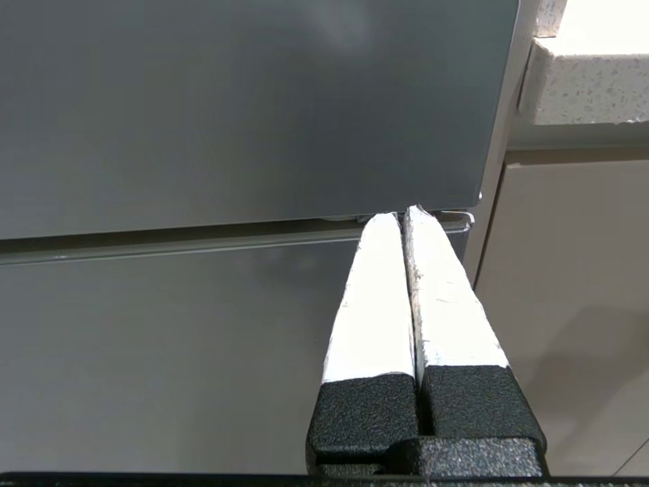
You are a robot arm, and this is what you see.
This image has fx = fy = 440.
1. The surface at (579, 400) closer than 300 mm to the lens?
nope
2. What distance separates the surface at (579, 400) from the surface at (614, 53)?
That's roughly 436 mm.
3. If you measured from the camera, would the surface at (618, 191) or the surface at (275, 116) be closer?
The surface at (275, 116), by the look of it.
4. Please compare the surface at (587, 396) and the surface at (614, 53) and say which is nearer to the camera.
The surface at (614, 53) sits closer.
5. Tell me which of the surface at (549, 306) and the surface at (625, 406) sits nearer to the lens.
The surface at (549, 306) is the nearer one.
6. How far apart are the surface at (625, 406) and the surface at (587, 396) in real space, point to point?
It comes to 73 mm.
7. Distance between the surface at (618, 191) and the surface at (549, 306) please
Close to 127 mm.
